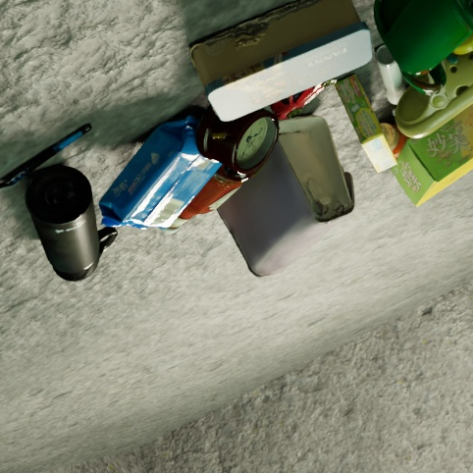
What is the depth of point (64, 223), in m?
1.03
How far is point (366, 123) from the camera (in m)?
1.10
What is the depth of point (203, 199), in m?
1.11
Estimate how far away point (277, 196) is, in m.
1.11
